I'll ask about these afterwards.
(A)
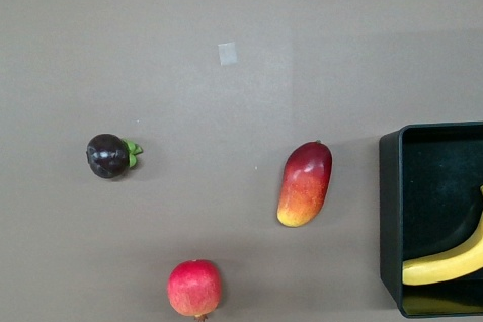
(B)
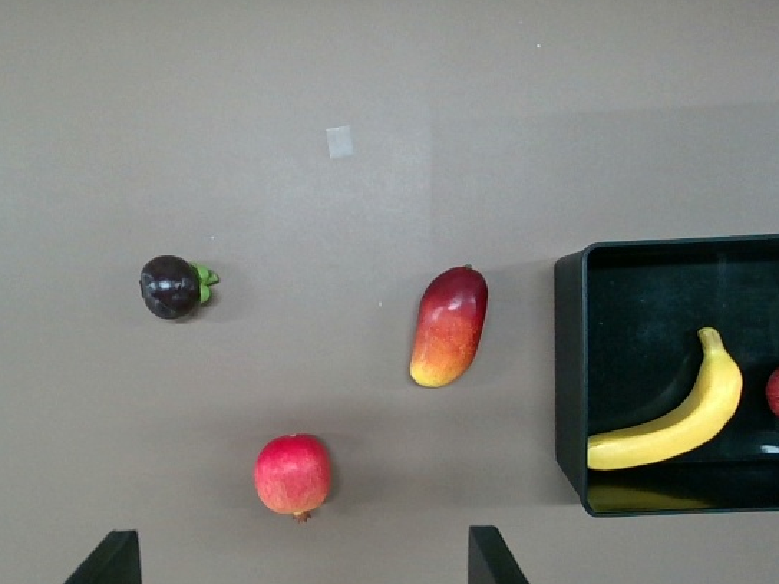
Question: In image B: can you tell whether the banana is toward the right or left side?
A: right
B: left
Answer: A

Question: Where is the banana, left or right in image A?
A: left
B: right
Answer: B

